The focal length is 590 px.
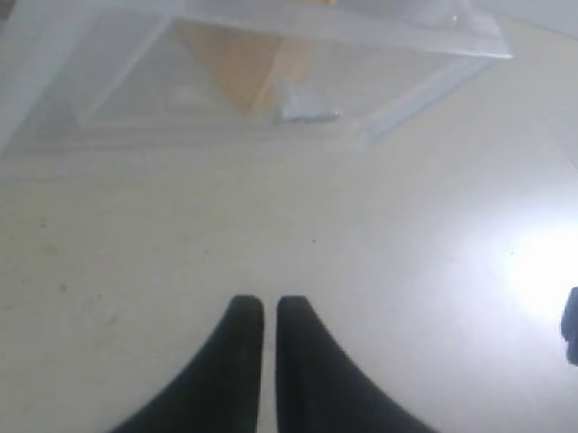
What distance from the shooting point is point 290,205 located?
42.4 centimetres

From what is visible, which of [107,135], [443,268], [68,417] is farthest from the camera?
[443,268]

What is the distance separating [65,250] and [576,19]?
3.869 feet

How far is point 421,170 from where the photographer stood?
1.845 ft

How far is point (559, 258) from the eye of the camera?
62.6cm

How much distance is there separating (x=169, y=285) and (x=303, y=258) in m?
0.106

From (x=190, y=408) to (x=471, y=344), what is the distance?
1.372ft

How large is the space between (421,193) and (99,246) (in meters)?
0.315

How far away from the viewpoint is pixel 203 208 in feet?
1.231

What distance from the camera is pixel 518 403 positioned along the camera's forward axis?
0.450 metres

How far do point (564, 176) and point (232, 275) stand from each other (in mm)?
574

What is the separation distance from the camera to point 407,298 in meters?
0.443

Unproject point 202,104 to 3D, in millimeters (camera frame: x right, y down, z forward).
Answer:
(-56, -73, 383)

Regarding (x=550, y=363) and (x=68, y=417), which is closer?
(x=68, y=417)

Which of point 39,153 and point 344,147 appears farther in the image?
point 344,147

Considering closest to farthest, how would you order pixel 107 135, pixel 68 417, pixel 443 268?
pixel 68 417, pixel 107 135, pixel 443 268

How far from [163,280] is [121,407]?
7.4 centimetres

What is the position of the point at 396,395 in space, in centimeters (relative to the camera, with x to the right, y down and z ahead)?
(6.8, 11.4, 38.2)

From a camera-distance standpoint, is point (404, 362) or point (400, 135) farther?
point (400, 135)

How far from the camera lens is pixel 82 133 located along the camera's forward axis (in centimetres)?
34.9

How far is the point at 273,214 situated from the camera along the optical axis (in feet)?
1.340

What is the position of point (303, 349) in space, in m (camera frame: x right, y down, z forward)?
(0.002, 0.021, 0.093)

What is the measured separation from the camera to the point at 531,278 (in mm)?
569
